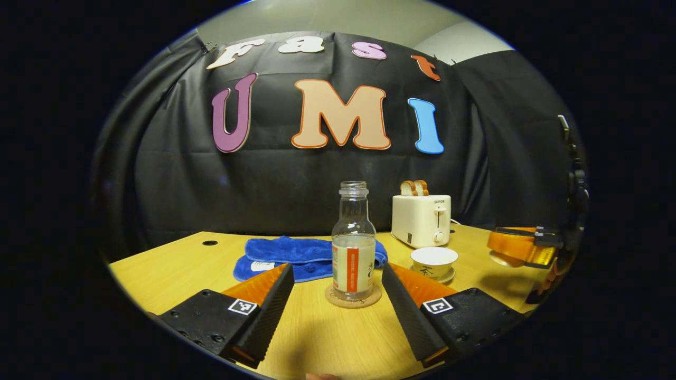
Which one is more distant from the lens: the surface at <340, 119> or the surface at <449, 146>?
the surface at <449, 146>
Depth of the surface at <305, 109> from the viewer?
50.8 centimeters
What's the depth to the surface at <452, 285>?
20.9 centimeters
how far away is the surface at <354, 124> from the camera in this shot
54.1 centimeters
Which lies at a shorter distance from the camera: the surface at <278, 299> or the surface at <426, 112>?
the surface at <278, 299>
